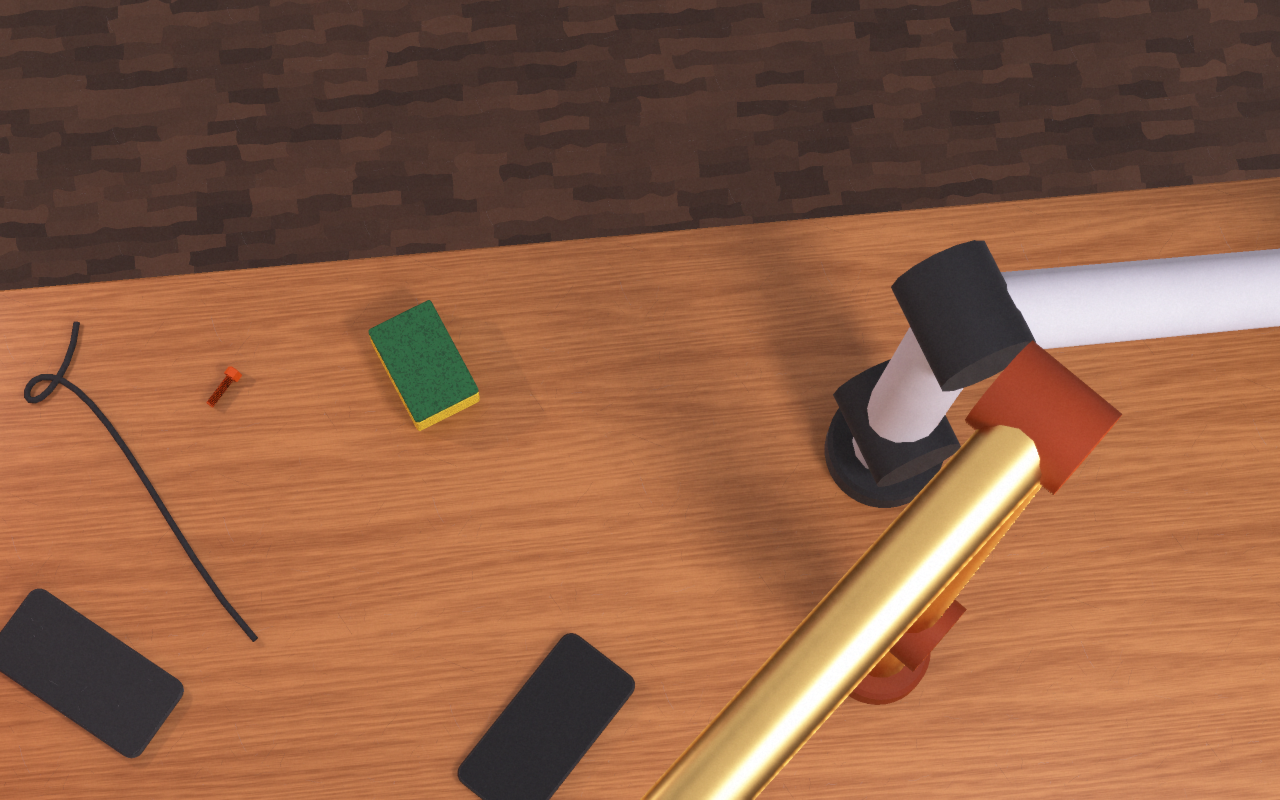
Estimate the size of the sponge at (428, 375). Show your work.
True span ≈ 9.8 cm
Edge pixels: (397, 315), (450, 415)
Span in pixels = sqrt((450 - 397)^2 + (415 - 315)^2) = 113 px
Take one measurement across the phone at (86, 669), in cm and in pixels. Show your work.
True span ≈ 7.6 cm
Edge pixels: (59, 711), (111, 634)
Span in pixels = sqrt((111 - 59)^2 + (711 - 634)^2) = 93 px
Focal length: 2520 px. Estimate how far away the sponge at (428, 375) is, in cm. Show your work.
Depth = focal length * true span / span in pixels = 2520 * 9.8 / 113 = 218.5 cm
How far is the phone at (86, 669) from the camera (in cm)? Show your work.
Depth = focal length * true span / span in pixels = 2520 * 7.6 / 93 = 205.9 cm
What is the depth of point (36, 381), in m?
2.158
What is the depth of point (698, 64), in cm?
317.5
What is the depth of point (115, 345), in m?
2.174
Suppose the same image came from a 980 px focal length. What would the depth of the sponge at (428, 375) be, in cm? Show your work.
Depth = focal length * true span / span in pixels = 980 * 9.8 / 113 = 85.0 cm
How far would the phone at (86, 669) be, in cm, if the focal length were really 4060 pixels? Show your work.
Depth = focal length * true span / span in pixels = 4060 * 7.6 / 93 = 331.8 cm
